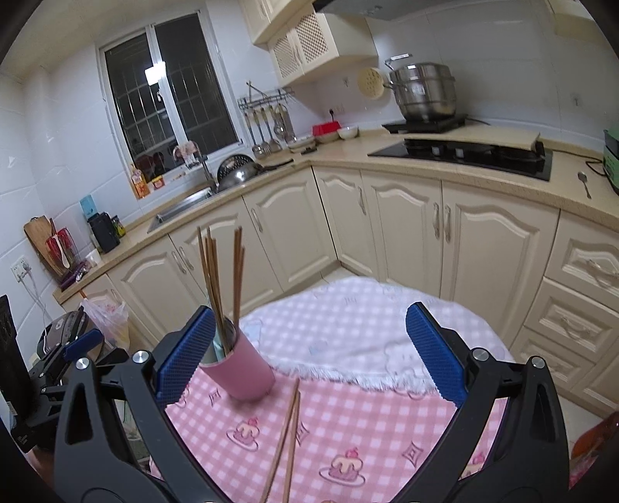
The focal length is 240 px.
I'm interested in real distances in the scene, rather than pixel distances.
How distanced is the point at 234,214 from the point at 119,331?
91.2 cm

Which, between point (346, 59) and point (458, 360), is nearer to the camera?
point (458, 360)

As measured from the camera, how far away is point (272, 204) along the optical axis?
1277 mm

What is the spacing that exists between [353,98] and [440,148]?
103.8 centimetres

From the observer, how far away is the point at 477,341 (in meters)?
0.26

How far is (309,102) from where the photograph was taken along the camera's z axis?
1.76 m

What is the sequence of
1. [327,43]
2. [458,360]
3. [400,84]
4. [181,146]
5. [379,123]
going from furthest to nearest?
[379,123]
[181,146]
[327,43]
[400,84]
[458,360]

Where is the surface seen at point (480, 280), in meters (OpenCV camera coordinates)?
(0.595, 0.149, 0.680)

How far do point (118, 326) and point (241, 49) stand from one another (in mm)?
2013

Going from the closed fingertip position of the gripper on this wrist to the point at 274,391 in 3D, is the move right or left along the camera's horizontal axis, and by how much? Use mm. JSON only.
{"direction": "left", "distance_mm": 55}

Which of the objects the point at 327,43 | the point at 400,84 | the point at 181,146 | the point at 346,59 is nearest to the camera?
the point at 400,84

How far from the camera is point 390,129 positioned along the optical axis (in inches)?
35.31

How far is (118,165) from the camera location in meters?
1.18

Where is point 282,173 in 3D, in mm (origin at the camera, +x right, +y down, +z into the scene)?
(-156, -346, 1250)

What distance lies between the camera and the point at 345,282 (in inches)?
18.47

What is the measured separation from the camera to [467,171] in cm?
58.4

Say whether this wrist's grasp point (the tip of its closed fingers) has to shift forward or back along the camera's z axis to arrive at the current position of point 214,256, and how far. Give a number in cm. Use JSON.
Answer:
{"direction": "forward", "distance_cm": 16.8}

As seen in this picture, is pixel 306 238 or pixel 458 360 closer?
pixel 458 360

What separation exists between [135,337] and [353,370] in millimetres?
1374

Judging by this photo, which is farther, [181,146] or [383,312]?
[181,146]

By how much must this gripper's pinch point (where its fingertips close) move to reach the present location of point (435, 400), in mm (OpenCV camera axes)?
(152, 165, 87)

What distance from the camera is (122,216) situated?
1284mm

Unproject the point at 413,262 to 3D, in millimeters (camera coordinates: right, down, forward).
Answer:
(446, 104, 977)

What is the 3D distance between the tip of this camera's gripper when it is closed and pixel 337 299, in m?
0.32

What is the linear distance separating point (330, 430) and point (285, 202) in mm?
1184

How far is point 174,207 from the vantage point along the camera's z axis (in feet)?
4.42

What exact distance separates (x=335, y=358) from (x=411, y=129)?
0.86 meters
